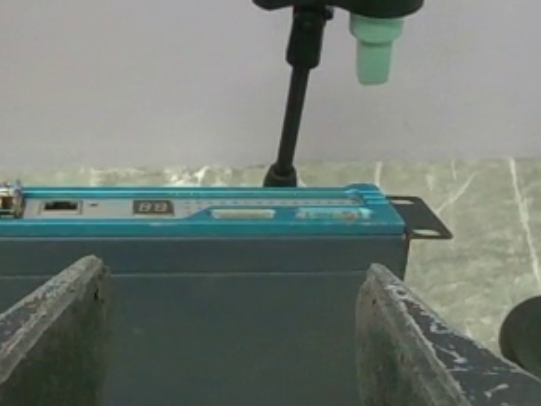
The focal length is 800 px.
The distance from the camera to the surface at (236, 234) is 0.30 meters.
Between the surface at (249, 249) and the surface at (197, 121), the lens is nearest to the surface at (249, 249).
Judging by eye, the surface at (534, 223) is 0.78 meters from the camera.
From where the picture was taken, the surface at (371, 340) is about 0.13 meters away.
Of the surface at (321, 360) and the surface at (497, 104), the shallower in depth is the surface at (321, 360).
